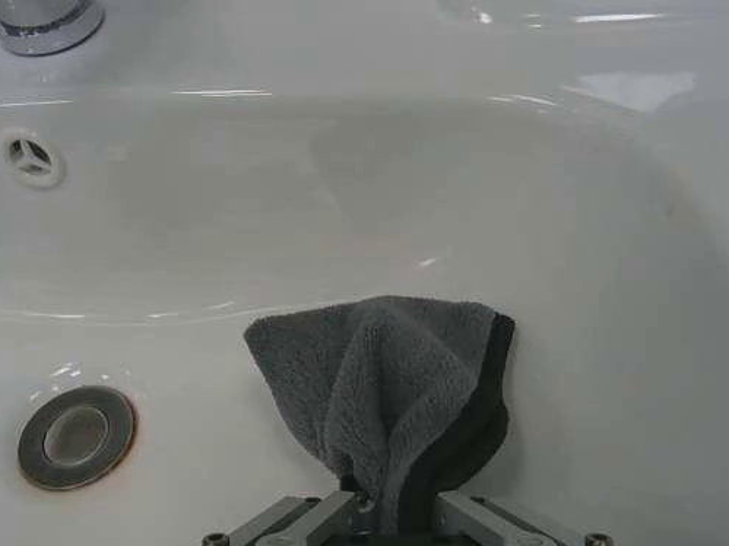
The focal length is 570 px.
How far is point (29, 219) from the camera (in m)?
0.268
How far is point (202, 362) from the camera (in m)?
0.289
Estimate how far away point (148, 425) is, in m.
0.283
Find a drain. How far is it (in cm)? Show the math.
Pixel: (78, 437)
Edge pixels: (21, 465), (132, 410)
Apparent size = √((132 − 21)² + (465 − 410)²) = 124 px
Real size ≈ 6.0 cm
Distance = focal length × real size ÷ apparent size = 570 × 6.0 ÷ 124 = 27.6 cm
